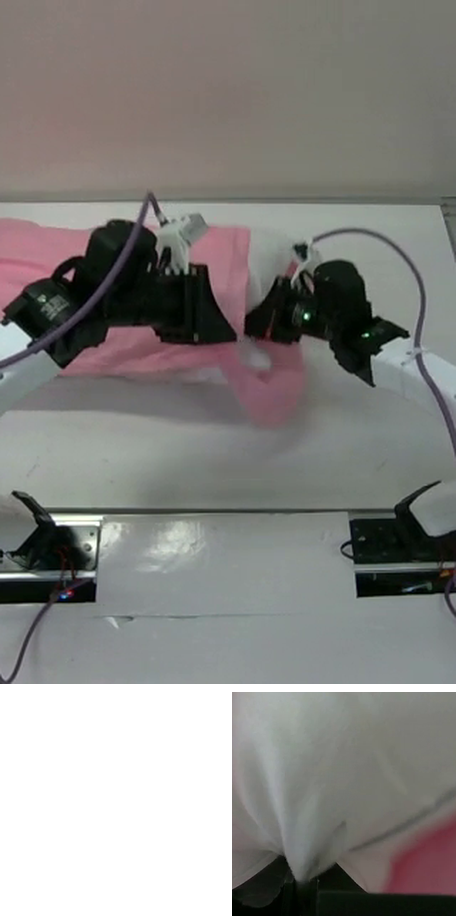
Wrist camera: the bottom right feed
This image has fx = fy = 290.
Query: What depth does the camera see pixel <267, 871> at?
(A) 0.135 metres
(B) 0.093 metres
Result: (B)
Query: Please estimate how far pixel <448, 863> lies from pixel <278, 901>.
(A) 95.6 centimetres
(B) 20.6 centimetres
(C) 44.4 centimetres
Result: (B)
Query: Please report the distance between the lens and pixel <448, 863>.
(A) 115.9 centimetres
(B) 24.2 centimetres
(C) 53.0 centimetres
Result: (B)
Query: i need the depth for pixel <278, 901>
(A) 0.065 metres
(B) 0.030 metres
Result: (A)
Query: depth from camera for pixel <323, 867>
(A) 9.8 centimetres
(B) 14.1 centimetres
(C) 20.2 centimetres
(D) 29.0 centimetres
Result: (A)
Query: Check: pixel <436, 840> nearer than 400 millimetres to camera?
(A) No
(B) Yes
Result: (B)
